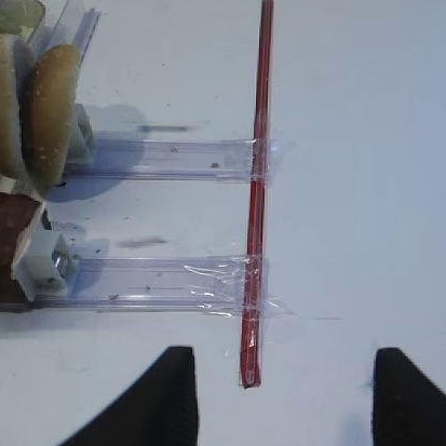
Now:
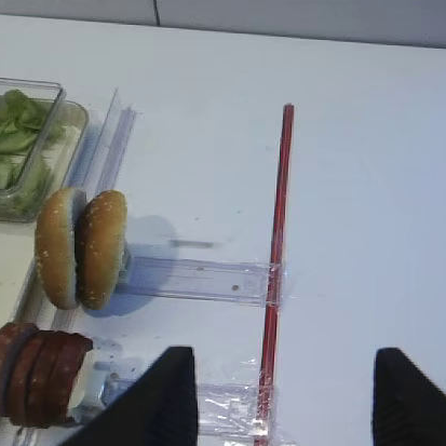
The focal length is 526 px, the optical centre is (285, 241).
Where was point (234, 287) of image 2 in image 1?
[214, 165]
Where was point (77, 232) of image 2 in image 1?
[22, 85]
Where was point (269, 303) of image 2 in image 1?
[254, 178]
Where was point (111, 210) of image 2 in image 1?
[62, 55]
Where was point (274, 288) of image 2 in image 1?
[260, 163]
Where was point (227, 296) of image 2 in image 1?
[205, 174]
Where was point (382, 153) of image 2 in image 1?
[373, 37]
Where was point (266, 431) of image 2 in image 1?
[256, 304]
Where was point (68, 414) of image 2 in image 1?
[13, 274]
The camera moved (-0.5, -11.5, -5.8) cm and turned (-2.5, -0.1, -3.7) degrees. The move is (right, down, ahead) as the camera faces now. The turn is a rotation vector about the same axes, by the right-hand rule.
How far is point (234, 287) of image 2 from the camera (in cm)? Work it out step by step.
In image 1: (214, 165)
Lens distortion: small
With the camera's turn undone = (214, 165) rotated by (2.5, 0.1, 3.7) degrees = (220, 137)
Shift in y = 137 - 287 = -150 px
Pixels from centre = 137 - 241 = -104 px
Depth = (focal length · move down - pixels from centre · move ahead) / shift = (526 · (-11.5) - (-104) · (-5.8)) / (-150) = (-6049 - 603.2) / (-150) = -6652.2 / (-150) = 44.3 cm
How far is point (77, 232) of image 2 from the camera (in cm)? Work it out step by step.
In image 1: (22, 85)
Lens distortion: small
With the camera's turn undone = (22, 85) rotated by (2.5, 0.1, 3.7) degrees = (31, 43)
Shift in y = 43 - 232 = -189 px
Pixels from centre = 43 - 241 = -198 px
Depth = (focal length · move down - pixels from centre · move ahead) / shift = (526 · (-11.5) - (-198) · (-5.8)) / (-189) = (-6049 - 1148.4) / (-189) = -7197.4 / (-189) = 38.1 cm
